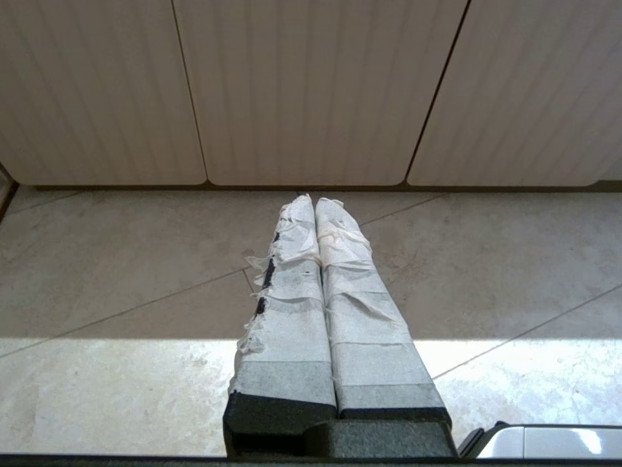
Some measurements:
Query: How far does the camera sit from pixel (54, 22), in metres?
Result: 0.609
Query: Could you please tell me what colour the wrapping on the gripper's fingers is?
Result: White, slightly greyish
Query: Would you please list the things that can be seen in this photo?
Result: The photo shows a row of cabinet-like panels, a tiled floor, a gripper with two wrapped fingers, and part of a silvery object in the bottom right corner.
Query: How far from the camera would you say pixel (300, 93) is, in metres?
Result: 0.745
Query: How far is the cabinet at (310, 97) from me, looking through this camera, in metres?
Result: 0.755
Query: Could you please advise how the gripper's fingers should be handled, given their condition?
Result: Please move them gently and keep the frayed, loose wrapping from snagging on anything, or have it rewrapped first.
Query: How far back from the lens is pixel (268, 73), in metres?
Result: 0.706
